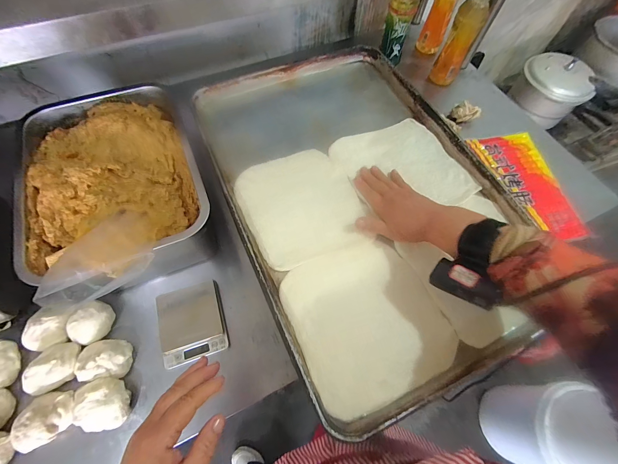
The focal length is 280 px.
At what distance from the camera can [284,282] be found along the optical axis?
393mm

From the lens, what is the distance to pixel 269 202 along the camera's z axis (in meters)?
0.454

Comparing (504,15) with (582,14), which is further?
(582,14)

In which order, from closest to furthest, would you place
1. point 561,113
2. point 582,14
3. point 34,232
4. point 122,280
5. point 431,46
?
1. point 122,280
2. point 34,232
3. point 431,46
4. point 561,113
5. point 582,14

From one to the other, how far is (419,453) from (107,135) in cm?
68.6

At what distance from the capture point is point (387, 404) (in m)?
0.336

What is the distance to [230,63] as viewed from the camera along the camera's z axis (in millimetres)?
809

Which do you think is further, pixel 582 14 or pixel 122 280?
pixel 582 14

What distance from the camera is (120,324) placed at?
497 millimetres

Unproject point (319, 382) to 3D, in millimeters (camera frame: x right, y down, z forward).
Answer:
(12, 182, 342)

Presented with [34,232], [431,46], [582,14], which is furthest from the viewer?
[582,14]

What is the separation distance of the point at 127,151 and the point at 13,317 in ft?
1.091

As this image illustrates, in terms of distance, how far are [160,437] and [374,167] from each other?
0.444 metres

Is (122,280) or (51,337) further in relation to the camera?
(51,337)

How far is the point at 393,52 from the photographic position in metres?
0.762

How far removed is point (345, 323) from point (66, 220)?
430 millimetres

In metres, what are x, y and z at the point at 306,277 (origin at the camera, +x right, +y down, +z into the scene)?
(-0.003, 0.065, 0.401)

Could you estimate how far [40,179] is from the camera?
431 millimetres

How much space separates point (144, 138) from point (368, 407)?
556mm

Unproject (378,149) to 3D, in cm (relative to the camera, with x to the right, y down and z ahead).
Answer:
(12.4, -14.8, 50.4)

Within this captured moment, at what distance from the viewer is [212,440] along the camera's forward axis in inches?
10.33

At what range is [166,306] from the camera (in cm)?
48.2

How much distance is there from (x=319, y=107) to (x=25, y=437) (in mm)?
679
